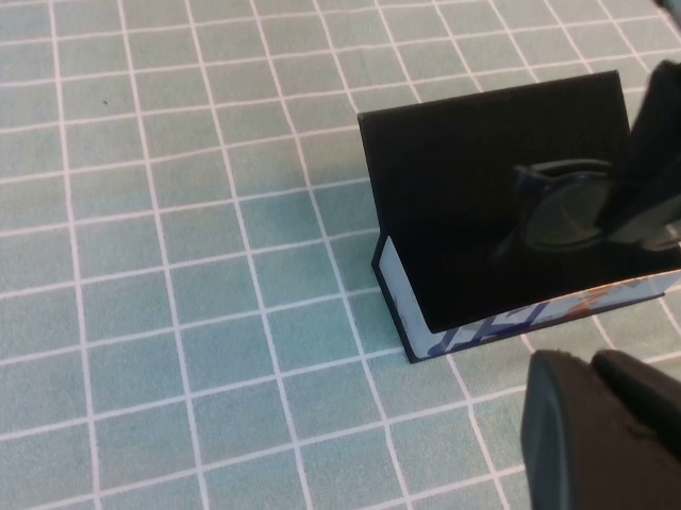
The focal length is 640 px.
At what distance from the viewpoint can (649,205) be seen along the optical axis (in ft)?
0.956

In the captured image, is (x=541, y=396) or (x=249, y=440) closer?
(x=541, y=396)

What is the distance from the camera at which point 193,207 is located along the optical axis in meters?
0.400

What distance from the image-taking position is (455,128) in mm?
358

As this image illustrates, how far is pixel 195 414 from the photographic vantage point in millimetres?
334

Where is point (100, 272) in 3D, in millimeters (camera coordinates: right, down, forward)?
(-136, 5, 371)

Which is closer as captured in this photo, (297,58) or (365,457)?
(365,457)

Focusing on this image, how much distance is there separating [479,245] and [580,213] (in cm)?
5.9

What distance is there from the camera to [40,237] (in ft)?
1.244

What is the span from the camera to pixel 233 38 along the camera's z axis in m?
0.479

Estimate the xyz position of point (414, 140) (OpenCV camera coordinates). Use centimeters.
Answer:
(4.3, -6.8, 35.5)

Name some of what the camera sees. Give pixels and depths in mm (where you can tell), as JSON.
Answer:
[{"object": "case", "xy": [468, 190], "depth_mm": 360}, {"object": "glasses", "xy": [564, 207]}]

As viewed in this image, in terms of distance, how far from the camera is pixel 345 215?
40.7 centimetres

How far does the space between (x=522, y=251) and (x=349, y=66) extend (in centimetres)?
20.7

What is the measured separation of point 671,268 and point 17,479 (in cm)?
35.6

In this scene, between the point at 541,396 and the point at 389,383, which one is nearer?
the point at 541,396

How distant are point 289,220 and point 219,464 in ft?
0.503

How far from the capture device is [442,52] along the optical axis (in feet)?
1.613
